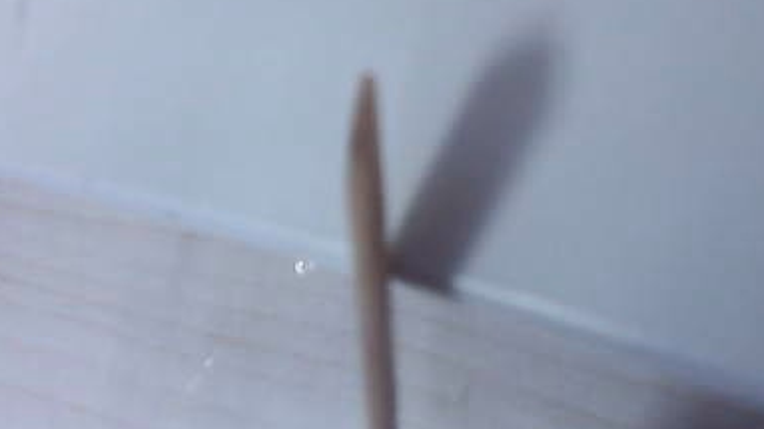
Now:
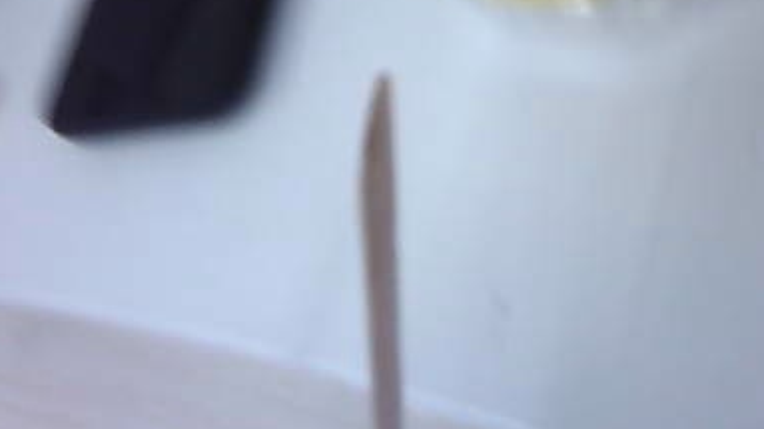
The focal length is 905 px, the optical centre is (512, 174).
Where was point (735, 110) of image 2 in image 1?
out of view
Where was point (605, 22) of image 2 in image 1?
out of view
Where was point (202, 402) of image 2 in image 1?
out of view
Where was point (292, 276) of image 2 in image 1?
out of view
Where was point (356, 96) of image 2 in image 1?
out of view
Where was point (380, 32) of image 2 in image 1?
out of view
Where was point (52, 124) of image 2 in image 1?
out of view
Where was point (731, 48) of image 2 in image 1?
out of view
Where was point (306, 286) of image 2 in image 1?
out of view
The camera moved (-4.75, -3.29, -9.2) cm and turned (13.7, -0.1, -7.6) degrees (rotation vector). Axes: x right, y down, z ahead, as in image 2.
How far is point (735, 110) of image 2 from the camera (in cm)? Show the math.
Same point in image 1: out of view, so can't triangulate
Estimated depth: about 18.4 cm
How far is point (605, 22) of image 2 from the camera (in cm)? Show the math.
Same point in image 1: out of view, so can't triangulate
Estimated depth: about 20.6 cm
